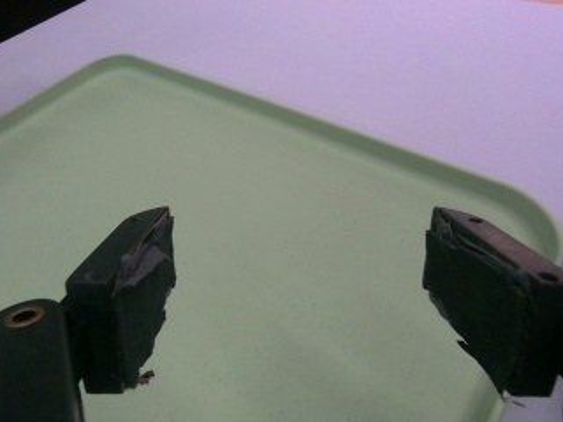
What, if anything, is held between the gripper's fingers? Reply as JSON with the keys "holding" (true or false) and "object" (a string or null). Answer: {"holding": false, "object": null}
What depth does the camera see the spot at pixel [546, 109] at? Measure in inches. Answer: 10 in.
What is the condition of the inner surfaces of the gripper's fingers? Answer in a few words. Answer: Torn, ragged and peeling
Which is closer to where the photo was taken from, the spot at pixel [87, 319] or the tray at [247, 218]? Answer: The spot at pixel [87, 319].
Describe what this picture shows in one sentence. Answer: Two dark, worn gripper fingers are spread open above an empty pale green tray with rounded corners, which sits on a light lavender surface.
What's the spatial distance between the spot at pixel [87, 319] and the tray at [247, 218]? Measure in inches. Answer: 6 in.
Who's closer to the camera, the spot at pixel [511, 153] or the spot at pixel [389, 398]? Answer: The spot at pixel [389, 398].
